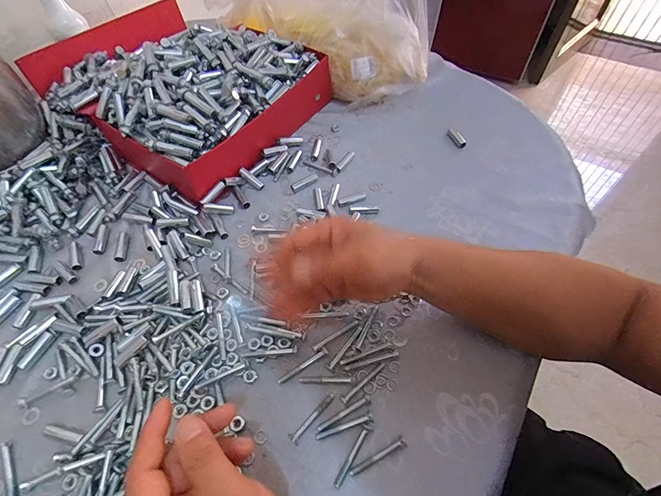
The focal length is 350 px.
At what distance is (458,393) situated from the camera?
345 mm

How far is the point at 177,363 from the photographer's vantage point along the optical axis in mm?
355

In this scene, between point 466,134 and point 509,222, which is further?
point 466,134

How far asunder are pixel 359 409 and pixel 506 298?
17.3cm

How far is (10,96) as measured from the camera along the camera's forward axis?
0.48 metres

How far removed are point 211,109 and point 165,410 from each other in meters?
0.35

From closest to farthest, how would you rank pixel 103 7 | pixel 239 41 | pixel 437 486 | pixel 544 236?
pixel 437 486, pixel 544 236, pixel 239 41, pixel 103 7

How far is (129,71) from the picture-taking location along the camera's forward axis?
469mm

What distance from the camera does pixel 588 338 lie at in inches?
12.89

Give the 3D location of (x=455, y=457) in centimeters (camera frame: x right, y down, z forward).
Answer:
(11.1, 18.6, 31.4)

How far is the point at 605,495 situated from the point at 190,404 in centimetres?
50.8

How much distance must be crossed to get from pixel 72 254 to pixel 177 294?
16.2 cm

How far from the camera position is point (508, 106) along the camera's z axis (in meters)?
0.57

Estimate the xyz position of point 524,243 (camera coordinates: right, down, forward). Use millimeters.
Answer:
(245, -5, 445)

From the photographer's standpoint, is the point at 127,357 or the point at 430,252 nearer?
the point at 430,252

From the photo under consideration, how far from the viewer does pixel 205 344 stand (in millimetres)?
365

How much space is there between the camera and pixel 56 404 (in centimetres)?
34.3

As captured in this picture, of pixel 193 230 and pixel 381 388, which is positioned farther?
pixel 193 230

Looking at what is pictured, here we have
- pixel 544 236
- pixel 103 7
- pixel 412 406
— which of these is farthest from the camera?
pixel 103 7

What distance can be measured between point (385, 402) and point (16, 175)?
55.1 centimetres

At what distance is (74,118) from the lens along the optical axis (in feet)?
1.69

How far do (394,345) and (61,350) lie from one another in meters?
0.35

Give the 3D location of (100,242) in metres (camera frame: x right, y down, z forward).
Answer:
(-0.291, -0.007, 0.448)
